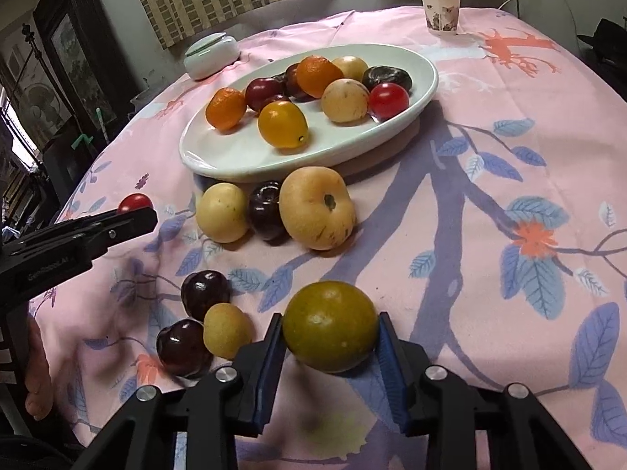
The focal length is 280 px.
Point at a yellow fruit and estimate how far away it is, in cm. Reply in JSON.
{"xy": [329, 321], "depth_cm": 10.3}
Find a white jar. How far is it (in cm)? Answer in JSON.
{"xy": [215, 50], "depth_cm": 46.8}
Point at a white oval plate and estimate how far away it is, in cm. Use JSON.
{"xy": [238, 156], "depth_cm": 23.4}
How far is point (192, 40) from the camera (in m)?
1.001
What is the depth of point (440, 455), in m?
0.046
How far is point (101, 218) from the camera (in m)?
0.154
